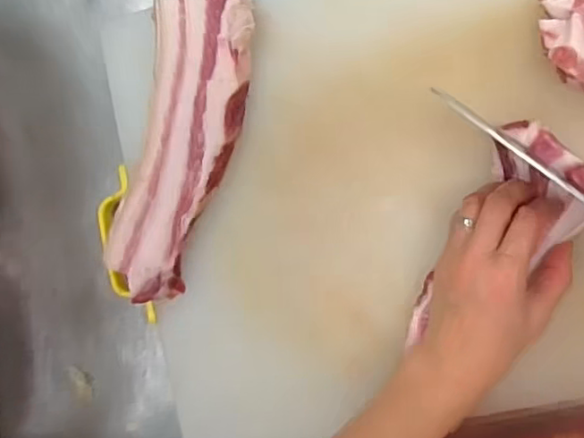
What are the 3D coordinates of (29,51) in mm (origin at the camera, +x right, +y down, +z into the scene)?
(-220, -147, 525)

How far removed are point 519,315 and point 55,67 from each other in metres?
0.42

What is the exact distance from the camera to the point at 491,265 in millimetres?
334

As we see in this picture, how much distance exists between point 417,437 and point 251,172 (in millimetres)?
217

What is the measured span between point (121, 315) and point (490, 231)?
31.8 cm

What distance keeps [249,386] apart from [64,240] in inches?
7.78

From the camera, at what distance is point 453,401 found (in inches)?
13.68

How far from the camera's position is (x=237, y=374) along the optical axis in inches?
18.90

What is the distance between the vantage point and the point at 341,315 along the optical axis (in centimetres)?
44.8

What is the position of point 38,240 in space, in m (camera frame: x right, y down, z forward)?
(-0.209, 0.014, 0.539)

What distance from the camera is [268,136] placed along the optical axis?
44.4cm

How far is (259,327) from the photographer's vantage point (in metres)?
0.47

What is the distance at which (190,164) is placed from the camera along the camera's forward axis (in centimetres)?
44.5

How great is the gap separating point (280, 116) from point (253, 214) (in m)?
0.08

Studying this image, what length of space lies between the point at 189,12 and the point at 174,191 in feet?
0.44

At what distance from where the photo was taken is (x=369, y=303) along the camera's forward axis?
439mm

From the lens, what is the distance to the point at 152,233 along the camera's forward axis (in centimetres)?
45.8

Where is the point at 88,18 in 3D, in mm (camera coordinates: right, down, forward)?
(-165, -169, 500)
